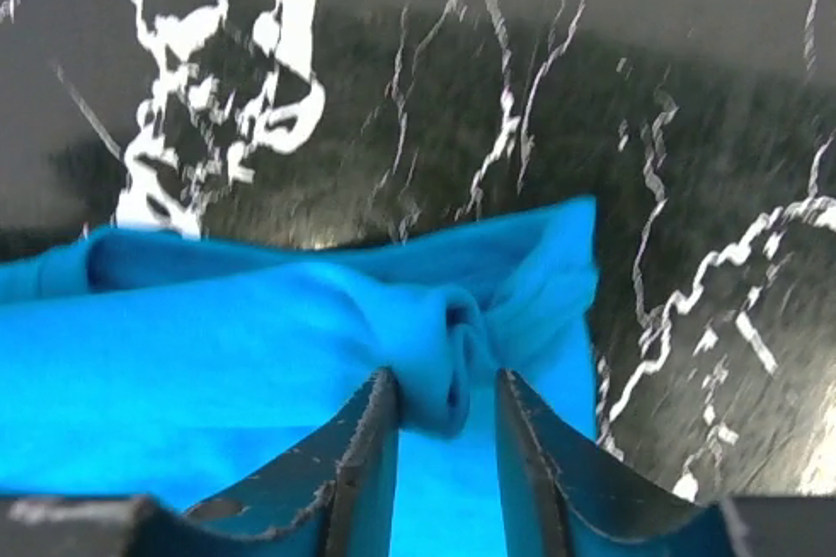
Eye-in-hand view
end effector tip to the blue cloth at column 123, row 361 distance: 81 mm
